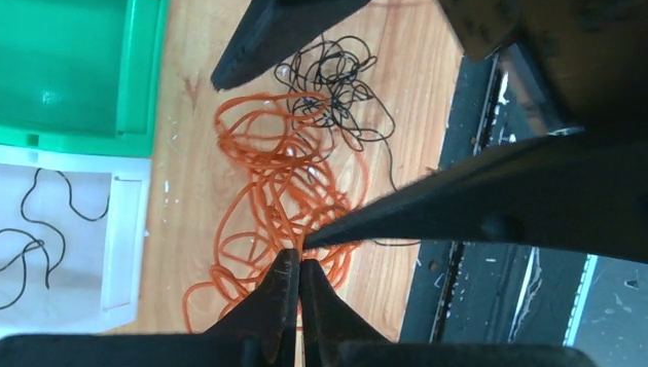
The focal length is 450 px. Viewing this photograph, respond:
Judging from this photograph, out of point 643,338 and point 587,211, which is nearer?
point 587,211

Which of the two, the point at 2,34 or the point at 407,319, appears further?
the point at 407,319

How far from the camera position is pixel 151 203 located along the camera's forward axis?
33.4 centimetres

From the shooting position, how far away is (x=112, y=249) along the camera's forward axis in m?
0.289

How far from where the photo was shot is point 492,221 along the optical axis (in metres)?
0.098

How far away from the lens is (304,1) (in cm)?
11.4

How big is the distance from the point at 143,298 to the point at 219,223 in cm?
8.6

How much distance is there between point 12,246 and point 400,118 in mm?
313

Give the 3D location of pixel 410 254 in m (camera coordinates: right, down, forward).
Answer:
(0.073, 0.060, 0.376)

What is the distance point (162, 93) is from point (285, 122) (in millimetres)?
94

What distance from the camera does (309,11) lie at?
11.7 centimetres

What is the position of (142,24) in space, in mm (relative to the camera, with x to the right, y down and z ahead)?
(-116, -102, 283)

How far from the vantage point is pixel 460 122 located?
14.79 inches

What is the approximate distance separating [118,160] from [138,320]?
14.0cm

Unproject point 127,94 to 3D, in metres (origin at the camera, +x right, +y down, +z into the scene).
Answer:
(-0.126, -0.057, 0.280)

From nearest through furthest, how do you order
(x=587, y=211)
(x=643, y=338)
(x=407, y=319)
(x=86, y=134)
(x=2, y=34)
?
(x=587, y=211) → (x=86, y=134) → (x=2, y=34) → (x=407, y=319) → (x=643, y=338)

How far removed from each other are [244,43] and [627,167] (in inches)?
3.84

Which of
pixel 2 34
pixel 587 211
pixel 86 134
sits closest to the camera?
pixel 587 211

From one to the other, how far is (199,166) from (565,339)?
36.1 cm

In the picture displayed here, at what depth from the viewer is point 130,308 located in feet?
0.995

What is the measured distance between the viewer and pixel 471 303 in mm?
393

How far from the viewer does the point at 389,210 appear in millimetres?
113

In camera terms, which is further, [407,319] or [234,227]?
[407,319]
